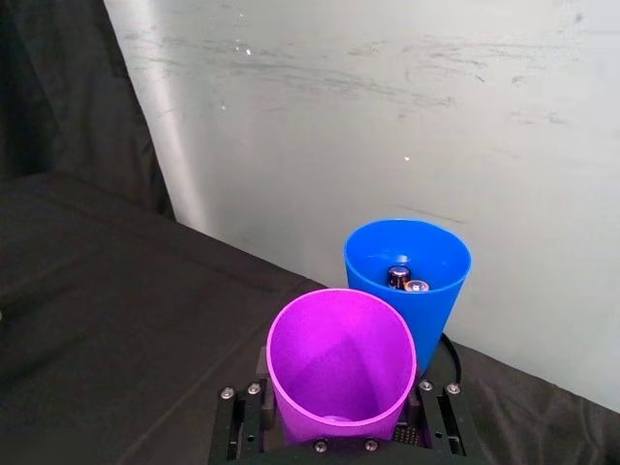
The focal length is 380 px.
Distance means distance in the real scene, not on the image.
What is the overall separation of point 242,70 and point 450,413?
2.348 ft

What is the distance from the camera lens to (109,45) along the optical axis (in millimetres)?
735

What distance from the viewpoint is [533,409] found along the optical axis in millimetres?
305

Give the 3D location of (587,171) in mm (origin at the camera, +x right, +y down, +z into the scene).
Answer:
(360, -79, 488)

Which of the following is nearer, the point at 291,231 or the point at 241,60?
the point at 241,60

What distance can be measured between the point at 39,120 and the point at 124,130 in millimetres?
150

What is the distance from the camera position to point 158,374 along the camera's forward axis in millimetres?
343

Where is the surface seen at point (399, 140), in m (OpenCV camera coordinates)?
(0.145, -0.148, 0.612)

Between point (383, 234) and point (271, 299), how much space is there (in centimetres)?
21.9

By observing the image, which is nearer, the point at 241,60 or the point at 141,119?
the point at 241,60

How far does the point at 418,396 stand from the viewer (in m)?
0.139

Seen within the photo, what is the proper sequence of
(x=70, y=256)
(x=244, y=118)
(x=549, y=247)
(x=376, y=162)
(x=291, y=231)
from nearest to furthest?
(x=70, y=256) → (x=549, y=247) → (x=376, y=162) → (x=244, y=118) → (x=291, y=231)

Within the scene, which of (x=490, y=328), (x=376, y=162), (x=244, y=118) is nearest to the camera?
(x=376, y=162)

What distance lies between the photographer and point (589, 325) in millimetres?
592

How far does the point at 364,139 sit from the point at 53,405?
0.543m

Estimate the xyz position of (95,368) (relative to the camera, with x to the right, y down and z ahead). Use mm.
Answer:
(-197, 125, 349)

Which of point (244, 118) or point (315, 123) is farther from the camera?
point (244, 118)

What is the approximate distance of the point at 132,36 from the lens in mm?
834

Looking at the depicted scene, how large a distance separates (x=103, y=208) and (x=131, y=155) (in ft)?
0.952

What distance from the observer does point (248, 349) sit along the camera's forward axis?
364 millimetres

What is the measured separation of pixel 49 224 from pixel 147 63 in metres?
0.472

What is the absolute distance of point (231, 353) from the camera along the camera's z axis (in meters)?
0.360

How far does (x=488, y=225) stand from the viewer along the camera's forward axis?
598 mm
